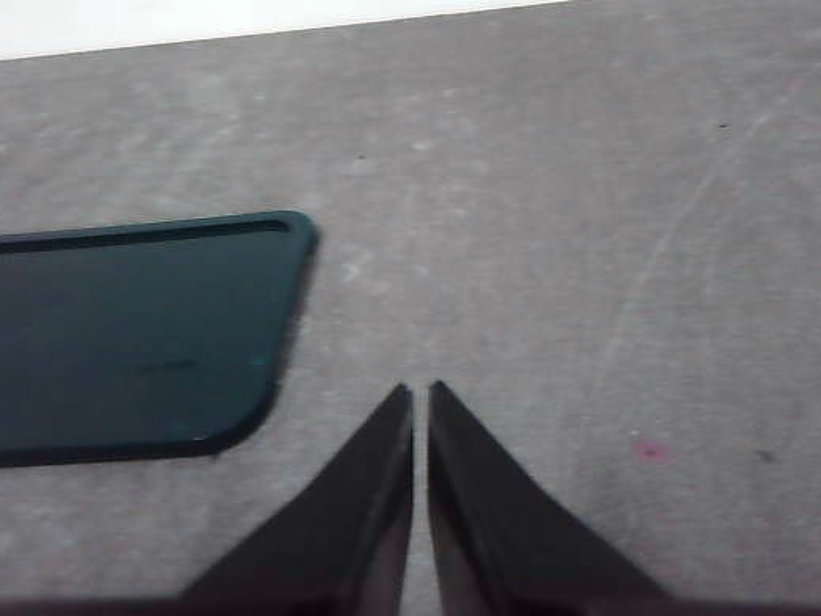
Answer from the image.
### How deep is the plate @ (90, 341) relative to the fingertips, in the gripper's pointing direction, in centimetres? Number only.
18

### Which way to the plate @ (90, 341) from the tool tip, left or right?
left

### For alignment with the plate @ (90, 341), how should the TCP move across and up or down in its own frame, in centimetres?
15 left, 9 down

